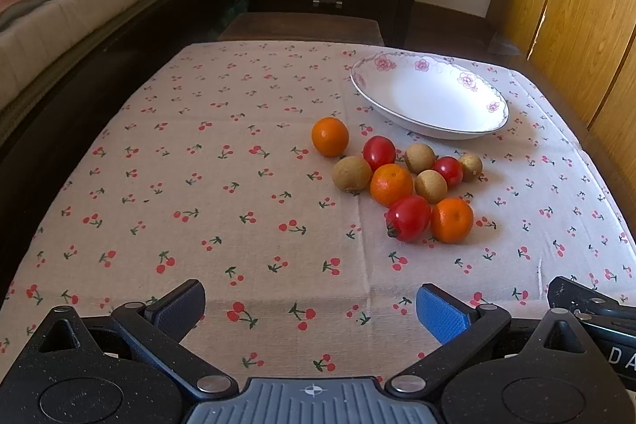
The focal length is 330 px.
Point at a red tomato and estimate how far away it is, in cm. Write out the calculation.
Position in the image: (408, 217)
Edge pixels: (405, 197), (411, 240)
Span in the image = sqrt((411 - 405)^2 + (240 - 197)^2) = 43 px
Actual span ≈ 3.1 cm
Depth = focal length * actual span / span in the image = 330 * 3.1 / 43 = 23.8 cm
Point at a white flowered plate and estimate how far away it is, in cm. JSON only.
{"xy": [430, 95], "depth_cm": 37.3}
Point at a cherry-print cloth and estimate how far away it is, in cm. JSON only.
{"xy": [207, 181], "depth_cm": 26.2}
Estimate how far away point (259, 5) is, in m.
0.911
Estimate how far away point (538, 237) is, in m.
0.242
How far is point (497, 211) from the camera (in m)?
0.261
